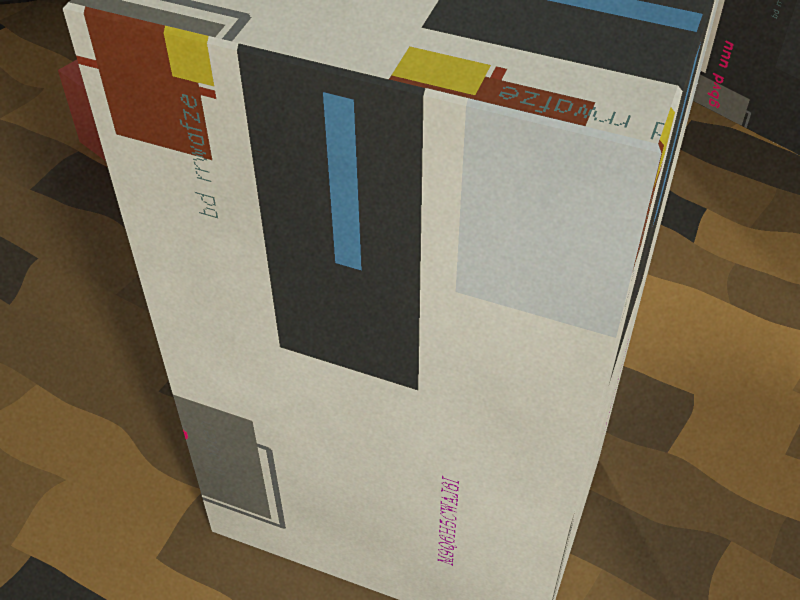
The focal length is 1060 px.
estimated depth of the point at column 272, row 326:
21.1 cm.
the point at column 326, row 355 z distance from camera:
21.1 cm.
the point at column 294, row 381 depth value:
22.3 cm.
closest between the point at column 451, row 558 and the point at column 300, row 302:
The point at column 300, row 302.
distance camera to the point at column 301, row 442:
24.1 cm.
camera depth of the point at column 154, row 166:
18.8 cm.
